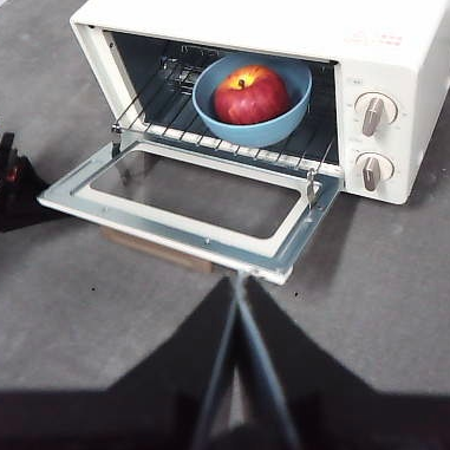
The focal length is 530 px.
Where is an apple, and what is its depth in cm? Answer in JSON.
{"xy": [252, 95], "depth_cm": 53.0}
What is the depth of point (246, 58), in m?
0.56
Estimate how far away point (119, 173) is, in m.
0.69
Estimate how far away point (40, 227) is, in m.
0.65
